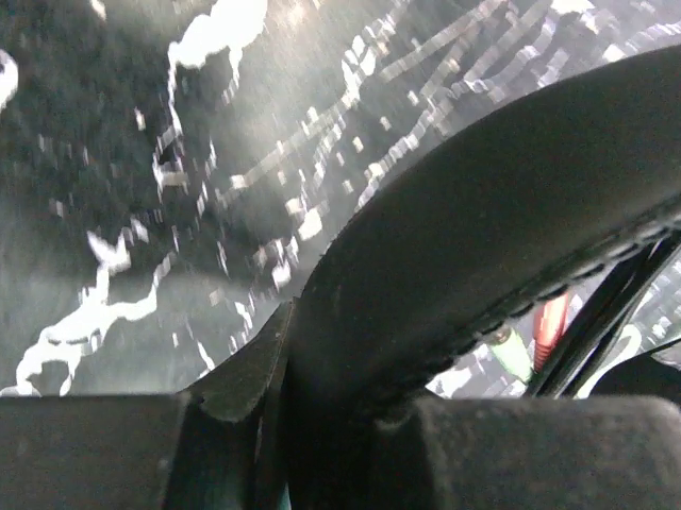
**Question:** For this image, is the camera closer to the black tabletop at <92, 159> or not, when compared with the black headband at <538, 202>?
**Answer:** no

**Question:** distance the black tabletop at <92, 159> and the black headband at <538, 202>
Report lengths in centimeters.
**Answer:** 10.0cm

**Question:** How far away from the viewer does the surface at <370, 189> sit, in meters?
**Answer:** 0.157m

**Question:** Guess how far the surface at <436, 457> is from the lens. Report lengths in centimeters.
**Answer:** 3.2cm

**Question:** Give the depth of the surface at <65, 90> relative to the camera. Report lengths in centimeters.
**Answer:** 9.8cm

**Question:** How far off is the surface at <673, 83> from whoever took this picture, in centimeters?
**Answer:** 6.7cm

